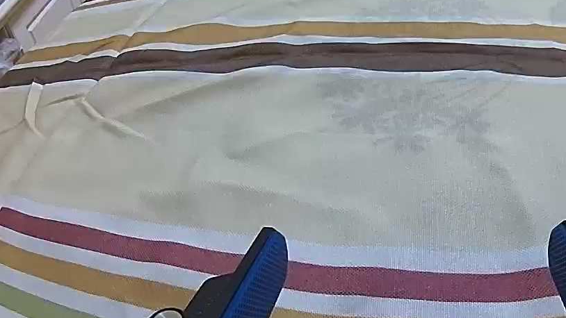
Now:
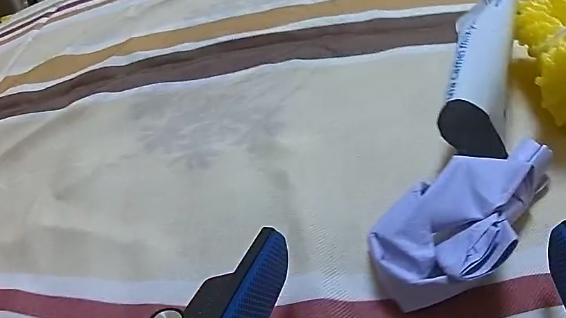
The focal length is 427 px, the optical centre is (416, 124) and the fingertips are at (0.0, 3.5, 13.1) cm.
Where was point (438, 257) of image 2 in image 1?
out of view
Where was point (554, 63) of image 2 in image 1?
out of view
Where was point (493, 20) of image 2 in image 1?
out of view
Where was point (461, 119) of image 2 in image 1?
out of view
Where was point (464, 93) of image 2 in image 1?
out of view
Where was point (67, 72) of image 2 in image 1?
[225, 40]
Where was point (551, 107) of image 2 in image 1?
out of view
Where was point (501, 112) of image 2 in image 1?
out of view
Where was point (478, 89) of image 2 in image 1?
out of view
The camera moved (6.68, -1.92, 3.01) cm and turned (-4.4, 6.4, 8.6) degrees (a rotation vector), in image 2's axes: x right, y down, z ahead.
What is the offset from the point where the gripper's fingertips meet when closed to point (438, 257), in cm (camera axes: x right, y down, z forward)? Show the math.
Match in image 1: out of view, so can't triangulate
Estimated depth ~ 11.8 cm
Right of the camera = (x - centre x) * depth / focal length = (438 - 416) * 11.8 / 427 = 0.6 cm
Down from the camera = (y - centre y) * depth / focal length = (257 - 124) * 11.8 / 427 = 3.7 cm
Offset = (right, down, depth) - fingertips = (0.6, 3.7, 11.8) - (0.0, 3.5, 13.1) = (0.6, 0.2, -1.3) cm
Between the fingers? yes
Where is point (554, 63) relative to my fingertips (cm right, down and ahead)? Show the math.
Match in image 1: out of view, so can't triangulate
Estimated depth ~ 14.8 cm
Right of the camera ~ 5.0 cm
Down from the camera ~ -2.2 cm
Offset = (right, down, depth) - fingertips = (5.0, -2.2, 14.8) - (0.0, 3.5, 13.1) = (5.0, -5.7, 1.7) cm
Between the fingers? no
